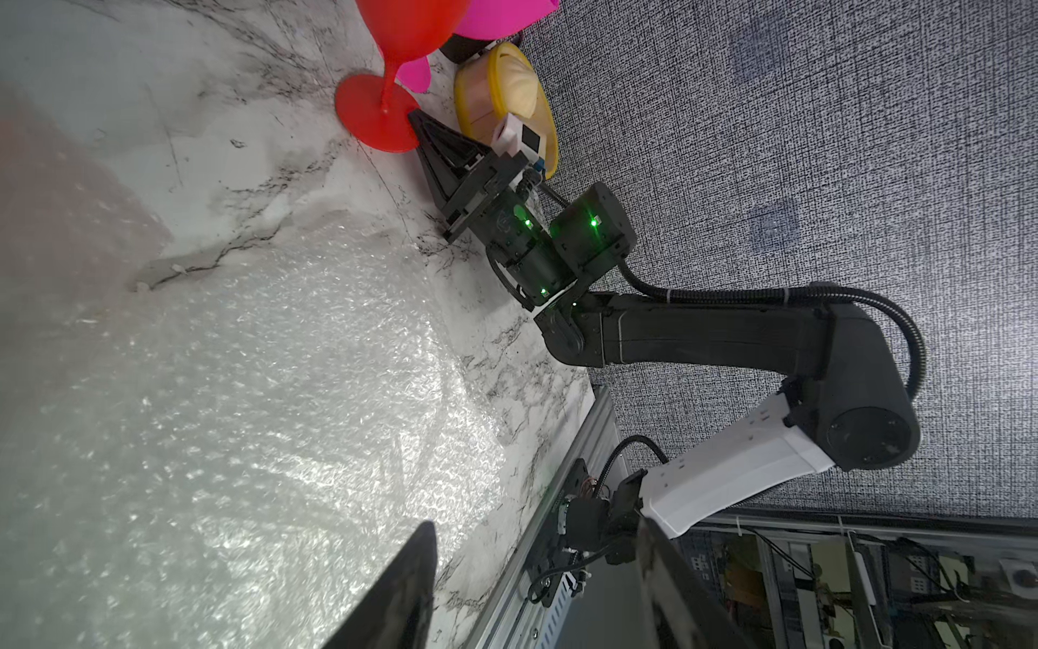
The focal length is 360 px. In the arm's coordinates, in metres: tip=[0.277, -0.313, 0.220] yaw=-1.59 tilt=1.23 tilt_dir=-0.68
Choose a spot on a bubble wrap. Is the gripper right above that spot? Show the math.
Bubble wrap: at (261, 420)
Going straight down, the gripper lands at: (203, 509)
Error right in the image ~ 0.017 m
Error up in the image ~ 0.044 m
Image right, in the arm's axes = (cos(yaw), sin(yaw)) = (cos(-1.59), sin(-1.59)) = (-0.019, -1.000)
Image up, in the arm's axes = (-sin(yaw), cos(yaw)) = (1.000, -0.019)
Move = error right * image right + error up * image up = 0.017 * (-0.019, -1.000) + 0.044 * (1.000, -0.019) = (0.044, -0.018) m
New position = tip + move = (0.277, -0.313) + (0.044, -0.018) = (0.321, -0.331) m
Length of the move = sqrt(0.044**2 + (-0.018)**2) = 0.048 m
Lined up (within 0.02 m)? 0.048 >= 0.02, so no
